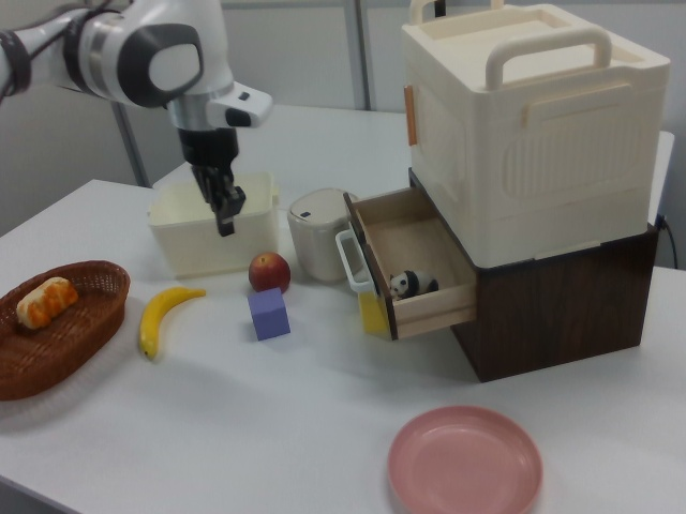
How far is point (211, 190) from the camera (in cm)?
88.6
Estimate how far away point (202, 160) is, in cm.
84.6
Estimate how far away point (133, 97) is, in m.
0.707
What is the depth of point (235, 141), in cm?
86.1
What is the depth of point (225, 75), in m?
0.802
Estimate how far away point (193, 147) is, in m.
0.837
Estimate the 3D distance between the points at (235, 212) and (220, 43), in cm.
23.4
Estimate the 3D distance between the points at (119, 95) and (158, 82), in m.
0.046
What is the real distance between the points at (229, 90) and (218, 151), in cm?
8.0
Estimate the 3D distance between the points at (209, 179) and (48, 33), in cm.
25.7
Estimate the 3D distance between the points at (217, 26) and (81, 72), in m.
0.162
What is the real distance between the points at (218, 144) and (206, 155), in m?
0.022
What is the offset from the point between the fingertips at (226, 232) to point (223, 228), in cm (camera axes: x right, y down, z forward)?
-0.2, -0.6, -1.7
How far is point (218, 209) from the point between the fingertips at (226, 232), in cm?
5.6
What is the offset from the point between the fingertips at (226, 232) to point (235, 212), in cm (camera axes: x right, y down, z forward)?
2.0, -2.7, -4.7
